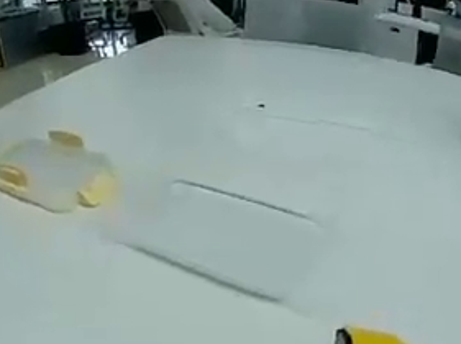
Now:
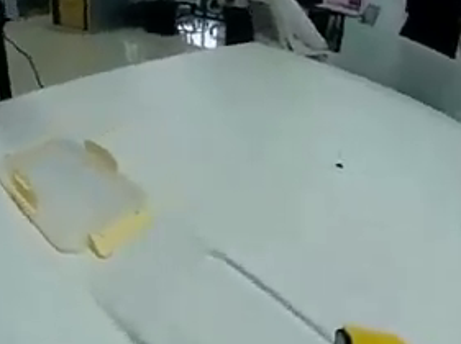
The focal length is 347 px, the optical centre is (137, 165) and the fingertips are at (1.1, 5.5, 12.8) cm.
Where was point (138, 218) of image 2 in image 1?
[112, 175]
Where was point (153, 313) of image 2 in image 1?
[151, 232]
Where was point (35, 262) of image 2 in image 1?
[36, 227]
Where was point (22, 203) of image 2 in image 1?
[11, 189]
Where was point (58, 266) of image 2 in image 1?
[57, 223]
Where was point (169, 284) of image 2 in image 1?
[155, 210]
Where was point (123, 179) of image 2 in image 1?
[89, 153]
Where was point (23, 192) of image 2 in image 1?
[12, 178]
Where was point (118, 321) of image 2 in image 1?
[124, 244]
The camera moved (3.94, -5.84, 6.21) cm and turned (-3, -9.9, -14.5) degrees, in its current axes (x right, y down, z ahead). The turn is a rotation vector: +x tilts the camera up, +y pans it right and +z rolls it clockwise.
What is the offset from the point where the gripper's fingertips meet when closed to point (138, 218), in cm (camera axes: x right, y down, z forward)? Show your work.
In image 1: (112, 175)
Lens distortion: small
With the camera's turn undone = (112, 175) rotated by (3, 9.9, 14.5) degrees = (172, 158)
Parallax in y = 158 - 218 = -60 px
Pixels from centre = 158 - 165 = -7 px
Depth = (focal length * move down - pixels from centre * move ahead) / parallax = (347 * (-5.84) - (-7) * 6.21) / (-60) = (-2026.48 - (-43.47)) / (-60) = -1983.01 / (-60) = 33.1 cm
Right of the camera = (x - centre x) * depth / focal length = (138 - 137) * 33.1 / 347 = 0.1 cm
Down from the camera = (y - centre y) * depth / focal length = (218 - 165) * 33.1 / 347 = 5.1 cm
Offset = (right, down, depth) - fingertips = (0.1, 5.1, 33.1) - (1.1, 5.5, 12.8) = (-1.0, -0.4, 20.3) cm
Between the fingers? no
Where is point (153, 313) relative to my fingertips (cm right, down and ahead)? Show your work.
In image 1: (151, 232)
Lens distortion: too large to triangulate
Depth by eye ~ 24.0 cm
Right of the camera ~ 1.1 cm
Down from the camera ~ 11.0 cm
Offset = (right, down, depth) - fingertips = (1.1, 11.0, 24.0) - (1.1, 5.5, 12.8) = (0.0, 5.5, 11.2) cm
Between the fingers? no
